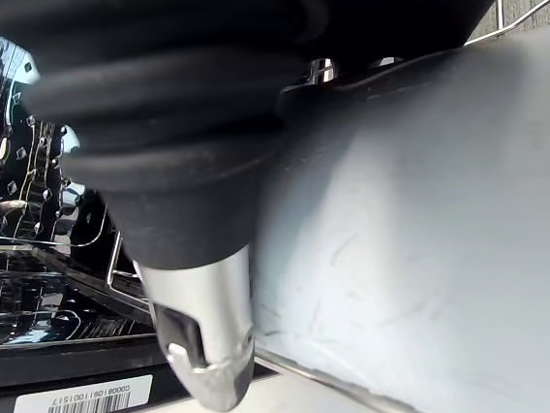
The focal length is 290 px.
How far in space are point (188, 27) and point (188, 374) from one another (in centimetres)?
7.2

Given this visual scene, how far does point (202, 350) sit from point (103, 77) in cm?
5.9

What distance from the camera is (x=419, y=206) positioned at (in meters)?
0.061

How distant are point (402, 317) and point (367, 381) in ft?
0.055

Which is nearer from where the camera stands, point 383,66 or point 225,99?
point 225,99

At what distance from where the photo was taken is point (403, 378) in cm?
6.3

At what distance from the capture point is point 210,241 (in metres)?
0.060

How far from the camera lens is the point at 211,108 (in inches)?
1.95

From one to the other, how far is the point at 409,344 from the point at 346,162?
4.2 centimetres

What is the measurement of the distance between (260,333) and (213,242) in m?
0.033

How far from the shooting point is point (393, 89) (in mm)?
68

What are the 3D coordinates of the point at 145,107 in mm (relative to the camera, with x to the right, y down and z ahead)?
(-21, -16, 47)

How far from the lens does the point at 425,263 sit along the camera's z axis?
61mm

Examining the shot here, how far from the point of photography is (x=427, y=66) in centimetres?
6.6

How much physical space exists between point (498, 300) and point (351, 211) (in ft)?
0.105

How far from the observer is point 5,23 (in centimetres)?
3.9

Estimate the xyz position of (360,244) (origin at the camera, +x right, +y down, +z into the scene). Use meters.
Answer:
(0.019, 0.009, 0.066)

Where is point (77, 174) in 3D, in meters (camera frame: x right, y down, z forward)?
(-0.037, -0.006, 0.054)

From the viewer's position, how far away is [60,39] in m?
0.044
